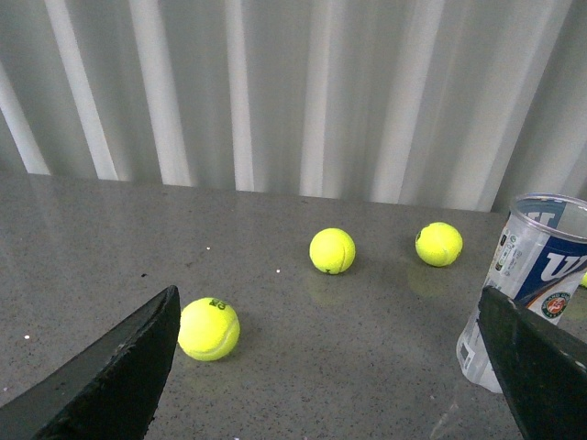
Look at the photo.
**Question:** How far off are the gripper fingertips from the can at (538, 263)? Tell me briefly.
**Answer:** The gap from the gripper tips to the can at (538, 263) is around 28.3 cm.

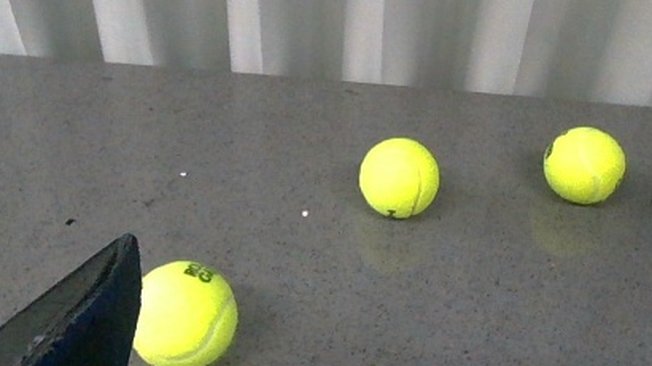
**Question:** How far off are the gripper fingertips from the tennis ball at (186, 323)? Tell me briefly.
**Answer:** The gap from the gripper tips to the tennis ball at (186, 323) is around 30.5 cm.

